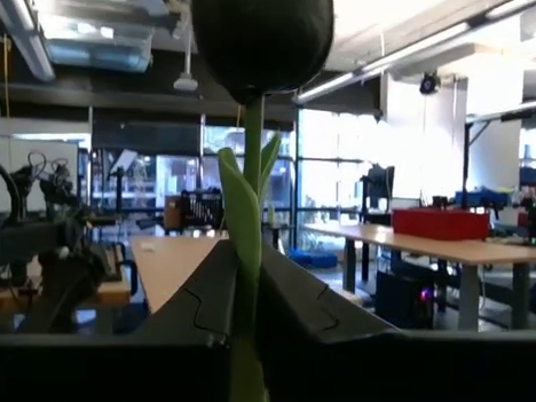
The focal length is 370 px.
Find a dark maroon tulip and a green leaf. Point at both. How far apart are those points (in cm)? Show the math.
Dark maroon tulip: at (262, 31), depth ≈ 8.9 cm
Green leaf: at (269, 151), depth ≈ 10.8 cm
Gap in the image plane ≈ 2.7 cm
Depth gap = 10.8 − 8.9 = 1.9 cm
Distance = √(gap in the image plane² + depth gap²) = √(2.7² + 1.9²) = 3.3 cm
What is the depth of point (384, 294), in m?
3.12
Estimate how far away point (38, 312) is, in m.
0.47
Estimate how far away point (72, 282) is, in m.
0.51
